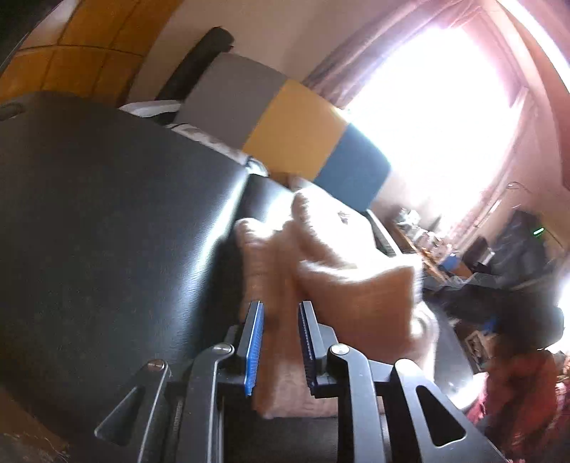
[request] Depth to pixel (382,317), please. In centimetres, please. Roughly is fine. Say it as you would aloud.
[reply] eleven centimetres
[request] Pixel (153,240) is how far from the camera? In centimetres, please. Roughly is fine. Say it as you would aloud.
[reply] nineteen centimetres
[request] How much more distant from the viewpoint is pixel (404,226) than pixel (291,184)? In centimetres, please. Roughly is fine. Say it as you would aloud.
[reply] forty-one centimetres
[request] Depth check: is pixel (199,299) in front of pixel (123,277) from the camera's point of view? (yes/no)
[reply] no
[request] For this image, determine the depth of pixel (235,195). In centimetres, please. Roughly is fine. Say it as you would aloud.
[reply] thirty-five centimetres
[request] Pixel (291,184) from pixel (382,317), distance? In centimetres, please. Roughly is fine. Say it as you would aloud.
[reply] ninety-three centimetres
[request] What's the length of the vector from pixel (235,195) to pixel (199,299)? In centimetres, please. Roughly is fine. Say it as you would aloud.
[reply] twenty-two centimetres
